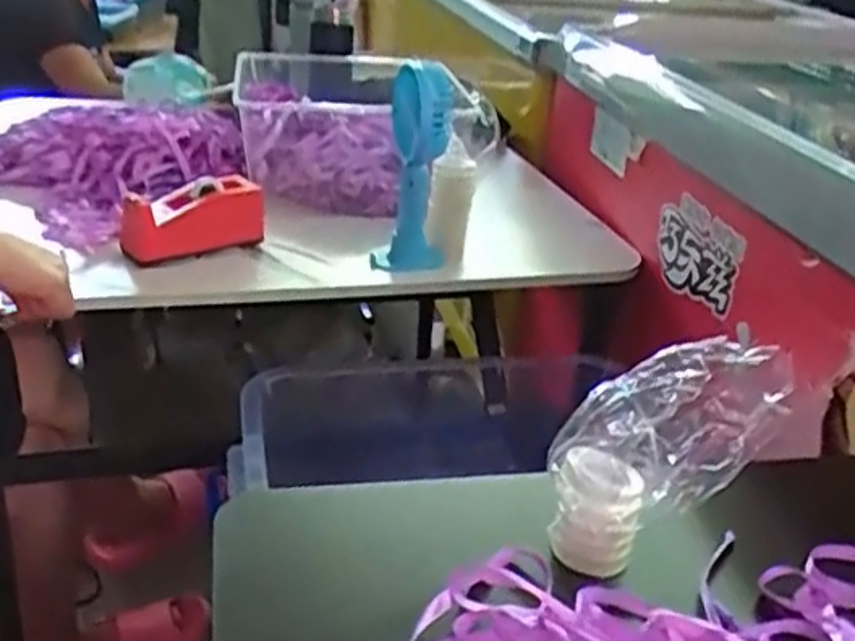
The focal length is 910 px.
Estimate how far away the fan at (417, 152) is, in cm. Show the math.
Opposite edges: (418, 61), (406, 270)
True span ≈ 23.9 cm
Span in the image = √((418 − 406)² + (270 − 61)²) = 209 px
Distance from the camera = focal length × true span ÷ span in the image = 910 × 23.9 ÷ 209 = 104.1 cm
